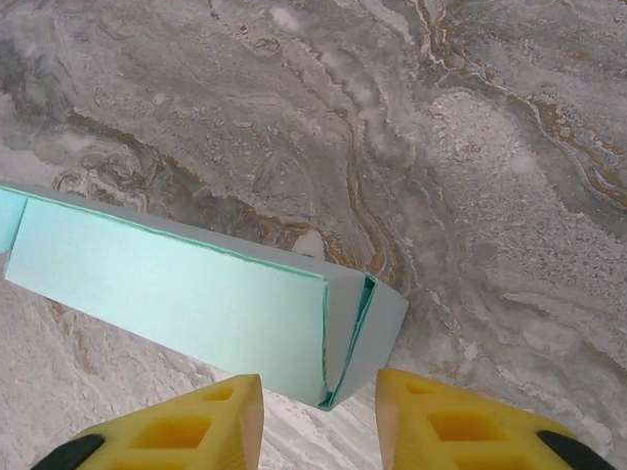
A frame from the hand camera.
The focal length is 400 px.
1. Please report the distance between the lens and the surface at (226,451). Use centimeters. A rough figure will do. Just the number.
6
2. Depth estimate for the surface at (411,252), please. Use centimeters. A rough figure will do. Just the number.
22
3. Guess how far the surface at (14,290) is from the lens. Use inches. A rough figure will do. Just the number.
12
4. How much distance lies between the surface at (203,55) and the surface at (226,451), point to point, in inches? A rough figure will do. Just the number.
12
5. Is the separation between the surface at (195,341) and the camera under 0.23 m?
Yes
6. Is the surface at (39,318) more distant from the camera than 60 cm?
No
